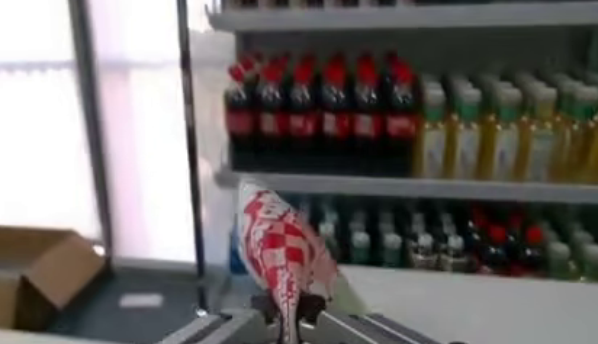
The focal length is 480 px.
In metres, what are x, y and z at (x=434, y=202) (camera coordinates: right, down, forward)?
(0.362, 0.083, 1.330)

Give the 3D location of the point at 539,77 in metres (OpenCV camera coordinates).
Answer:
(0.549, -0.216, 1.158)

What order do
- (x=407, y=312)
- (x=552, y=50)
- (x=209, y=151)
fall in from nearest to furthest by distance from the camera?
(x=407, y=312)
(x=552, y=50)
(x=209, y=151)

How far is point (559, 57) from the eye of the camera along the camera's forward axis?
4.293ft

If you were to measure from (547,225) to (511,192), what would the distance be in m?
0.25

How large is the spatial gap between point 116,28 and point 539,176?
4.731 feet

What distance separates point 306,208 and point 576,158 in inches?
23.93

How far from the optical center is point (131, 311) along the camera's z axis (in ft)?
5.63

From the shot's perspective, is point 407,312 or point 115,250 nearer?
point 407,312

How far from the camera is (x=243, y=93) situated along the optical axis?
1092 millimetres

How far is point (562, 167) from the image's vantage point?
3.500ft

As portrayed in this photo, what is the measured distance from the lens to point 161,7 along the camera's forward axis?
165.0cm

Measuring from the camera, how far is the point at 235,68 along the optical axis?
1.10 m

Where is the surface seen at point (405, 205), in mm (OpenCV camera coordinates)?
(283, 91, 1322)

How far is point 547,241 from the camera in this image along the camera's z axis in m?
1.14

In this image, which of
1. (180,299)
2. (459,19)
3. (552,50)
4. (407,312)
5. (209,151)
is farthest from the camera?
(180,299)

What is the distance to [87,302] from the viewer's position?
5.747ft

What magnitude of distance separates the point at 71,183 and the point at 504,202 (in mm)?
1615

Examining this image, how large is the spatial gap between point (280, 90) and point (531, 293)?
0.70 m

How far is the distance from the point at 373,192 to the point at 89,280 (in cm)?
127.6

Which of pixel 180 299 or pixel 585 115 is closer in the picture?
pixel 585 115

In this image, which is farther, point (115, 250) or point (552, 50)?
point (115, 250)

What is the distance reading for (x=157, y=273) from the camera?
6.402ft
